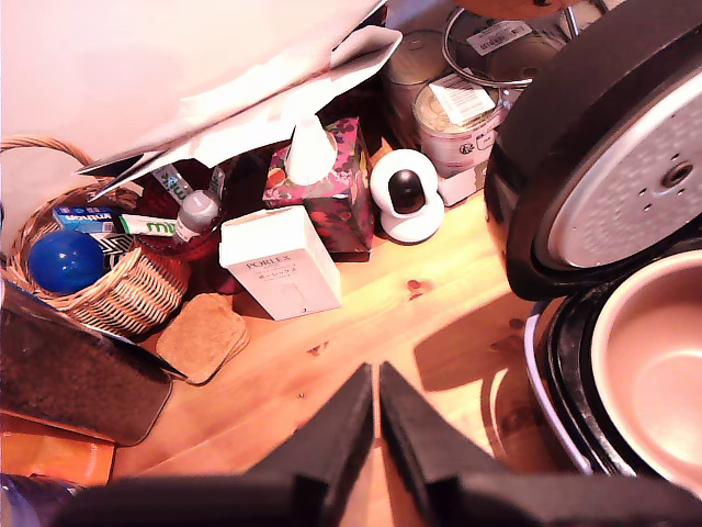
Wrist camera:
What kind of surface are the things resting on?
A light wooden tabletop
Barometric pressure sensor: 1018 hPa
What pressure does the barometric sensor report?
The barometric sensor reports 1018 hPa.
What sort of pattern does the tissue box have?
The tissue box has a floral pattern.
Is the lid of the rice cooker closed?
No, the rice cooker's lid is open.
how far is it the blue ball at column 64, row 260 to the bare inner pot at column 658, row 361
24.6 inches
